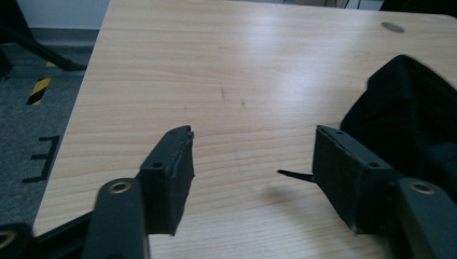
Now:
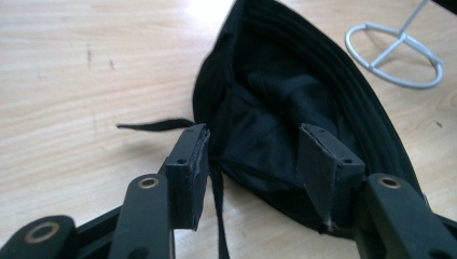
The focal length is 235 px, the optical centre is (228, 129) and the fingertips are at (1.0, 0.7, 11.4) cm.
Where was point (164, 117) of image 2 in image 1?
[299, 163]
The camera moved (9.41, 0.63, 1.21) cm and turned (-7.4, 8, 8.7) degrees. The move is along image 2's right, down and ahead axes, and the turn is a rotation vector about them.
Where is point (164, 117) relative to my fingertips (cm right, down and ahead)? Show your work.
Same point in image 1: (299, 163)
Lens distortion: small
With the camera's turn undone = (299, 163) rotated by (7.4, -8, -8.7) degrees = (266, 124)
Parallax in x = 266 - 164 = 102 px
Pixels from centre = 266 - 228 = 38 px
Depth = (focal length * move right - pixels from centre * move ahead) / parallax = (235 * 9.41 - 38 * 1.21) / 102 = (2211.35 - 45.98) / 102 = 2165.37 / 102 = 21.2 cm
Right of the camera = (x - centre x) * depth / focal length = (164 - 228) * 21.2 / 235 = -5.8 cm
Down from the camera = (y - centre y) * depth / focal length = (117 - 129) * 21.2 / 235 = -1.1 cm
From the fingertips = (right, down, depth) - fingertips = (-5.8, -1.1, 21.2) - (1.0, 0.7, 11.4) = (-6.8, -1.8, 9.8) cm
Is that point where the fingertips would close? no
